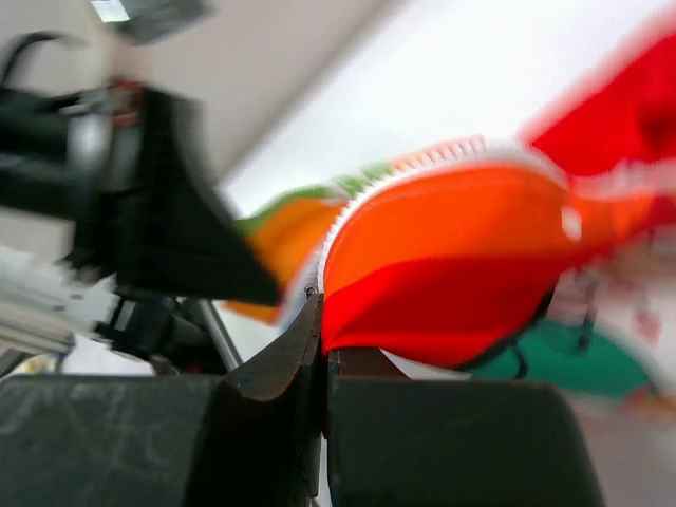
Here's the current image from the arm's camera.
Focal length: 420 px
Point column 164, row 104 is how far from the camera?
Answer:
About 18.8 centimetres
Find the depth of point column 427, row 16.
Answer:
About 71.0 centimetres
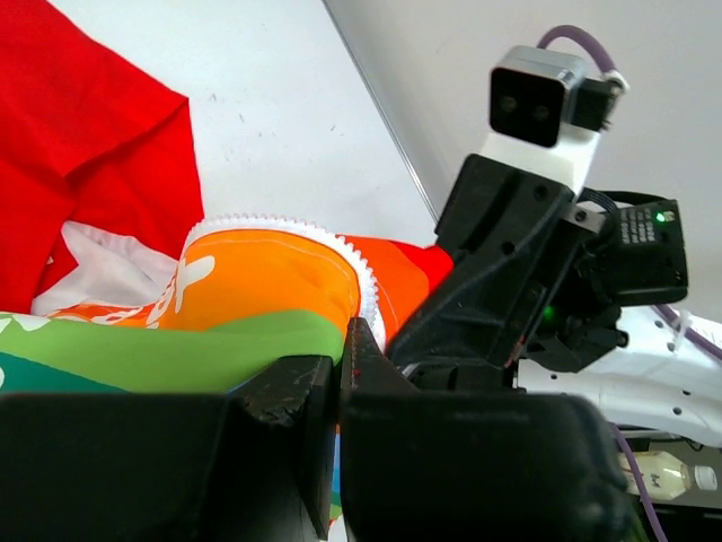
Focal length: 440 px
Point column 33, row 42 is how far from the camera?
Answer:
About 37.3 centimetres
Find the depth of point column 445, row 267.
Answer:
About 21.4 centimetres
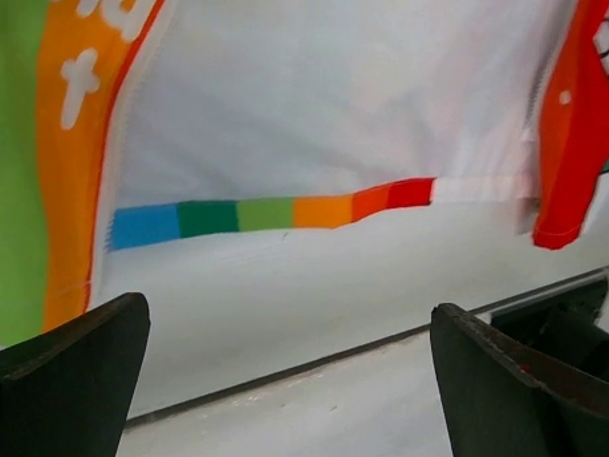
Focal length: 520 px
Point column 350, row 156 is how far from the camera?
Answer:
About 30.9 centimetres
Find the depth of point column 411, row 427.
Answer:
About 49.8 centimetres
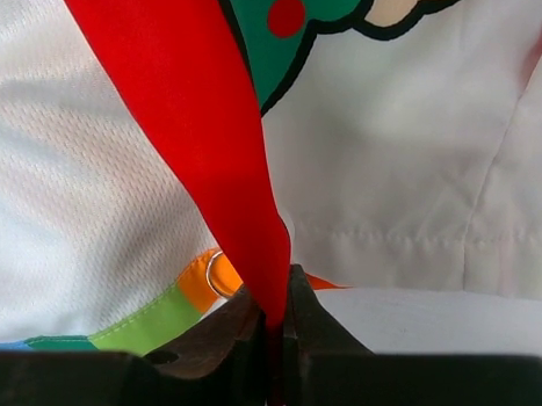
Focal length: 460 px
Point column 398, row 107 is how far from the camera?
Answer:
About 13.1 centimetres
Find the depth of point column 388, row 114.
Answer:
About 13.3 centimetres
